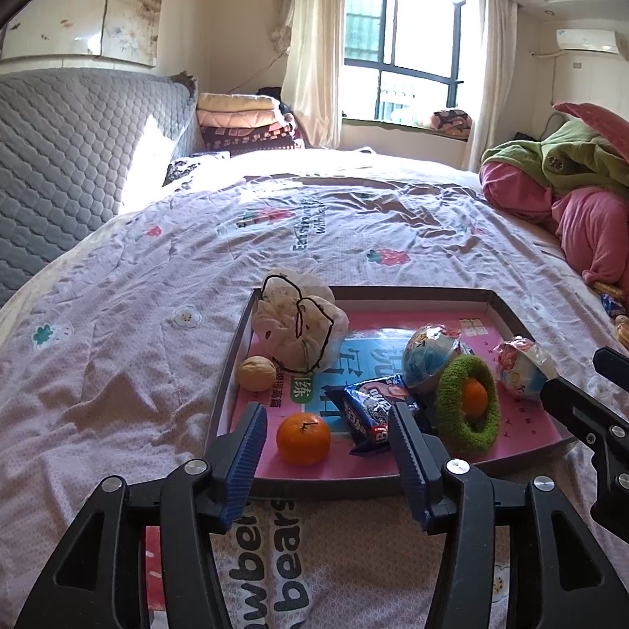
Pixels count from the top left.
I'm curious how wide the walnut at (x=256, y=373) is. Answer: The true width of the walnut at (x=256, y=373) is 3.5 centimetres.
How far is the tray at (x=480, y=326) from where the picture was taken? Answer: The tray at (x=480, y=326) is at a depth of 32.9 centimetres.
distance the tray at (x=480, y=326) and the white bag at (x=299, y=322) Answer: In the real scene, the tray at (x=480, y=326) and the white bag at (x=299, y=322) are separated by 21.6 centimetres, point to point.
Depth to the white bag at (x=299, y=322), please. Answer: The white bag at (x=299, y=322) is at a depth of 27.4 centimetres.
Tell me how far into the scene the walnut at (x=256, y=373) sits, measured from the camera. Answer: The distance from the camera to the walnut at (x=256, y=373) is 24.1 centimetres.
